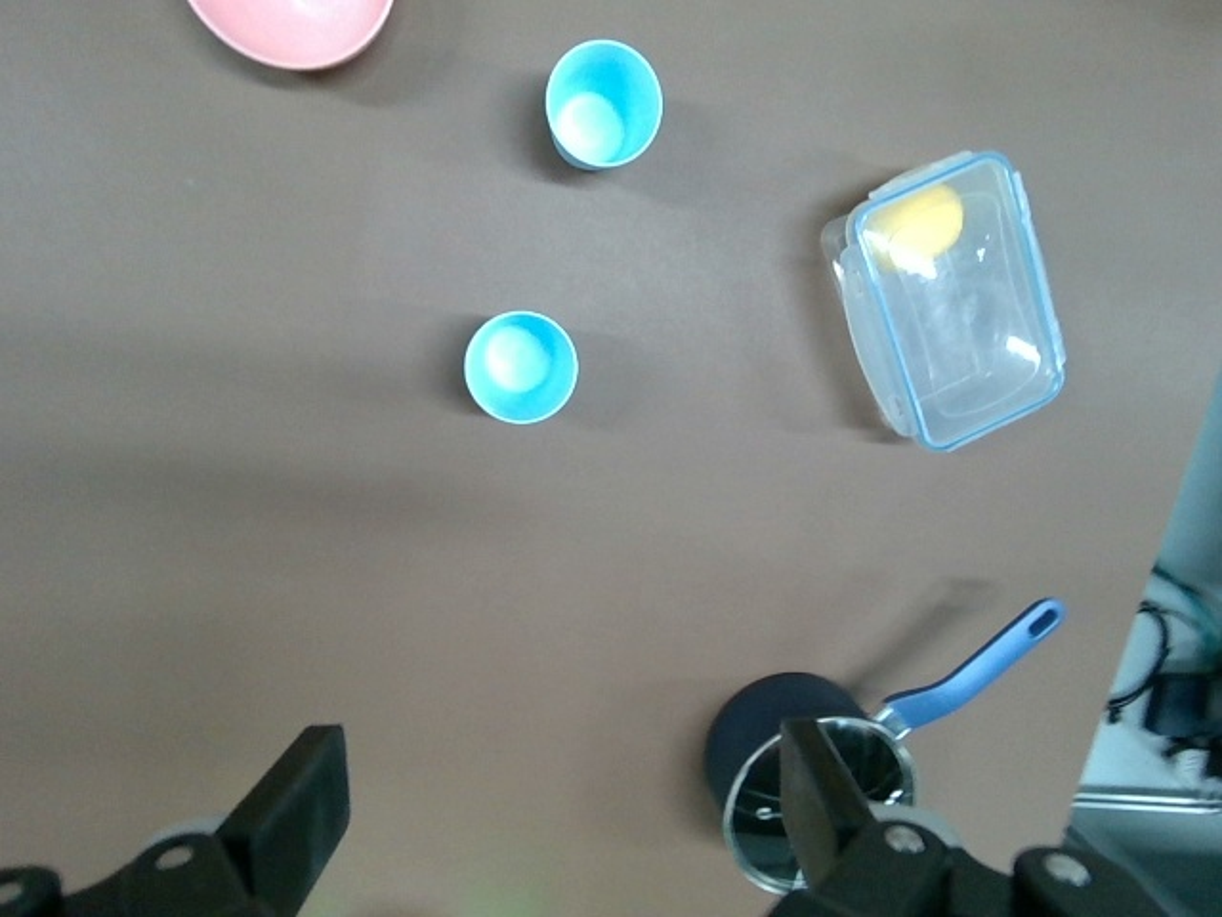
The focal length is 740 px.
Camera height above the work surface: 59 cm
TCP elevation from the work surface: 44 cm
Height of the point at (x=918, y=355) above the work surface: 5 cm
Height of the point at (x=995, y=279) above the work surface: 5 cm
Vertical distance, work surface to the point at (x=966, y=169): 6 cm
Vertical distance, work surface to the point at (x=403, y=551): 0 cm
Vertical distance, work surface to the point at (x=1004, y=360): 5 cm
